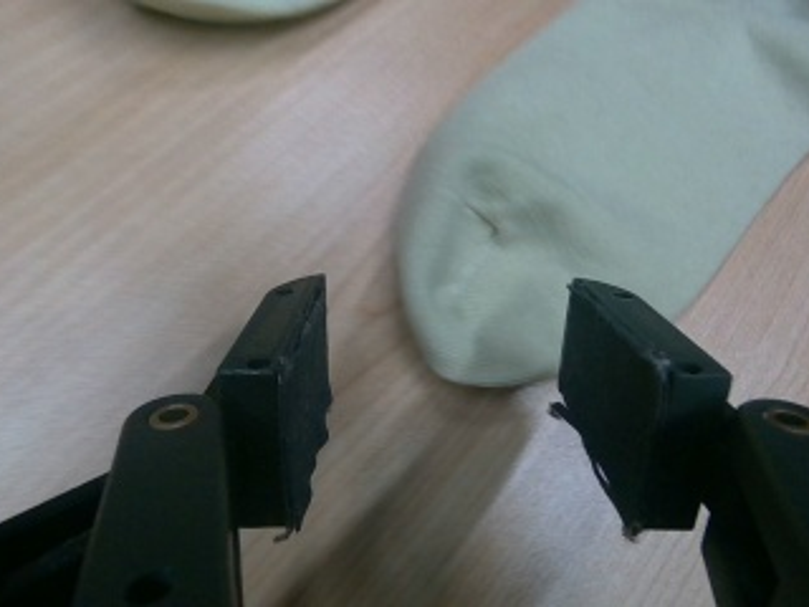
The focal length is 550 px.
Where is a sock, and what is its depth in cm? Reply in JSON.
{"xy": [600, 170], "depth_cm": 13.3}
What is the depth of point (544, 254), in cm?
12.4
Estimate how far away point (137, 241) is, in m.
0.119
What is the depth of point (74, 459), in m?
0.102
